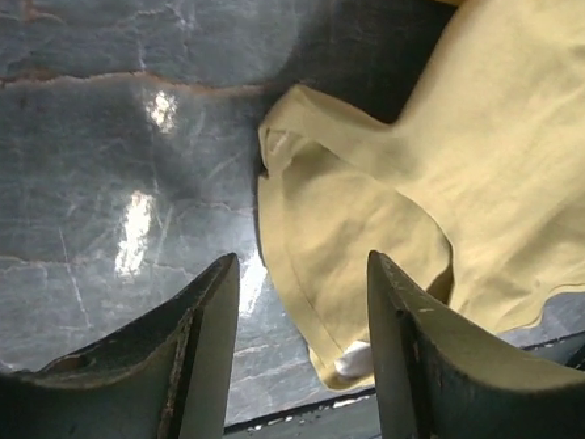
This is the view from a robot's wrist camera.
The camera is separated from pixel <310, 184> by 15.7 centimeters.
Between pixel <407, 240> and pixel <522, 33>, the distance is 8.7 centimeters.
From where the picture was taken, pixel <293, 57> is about 12.8 centimeters away.
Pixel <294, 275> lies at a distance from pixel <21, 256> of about 8.8 centimeters.
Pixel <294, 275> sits 18.7 centimeters from the camera.
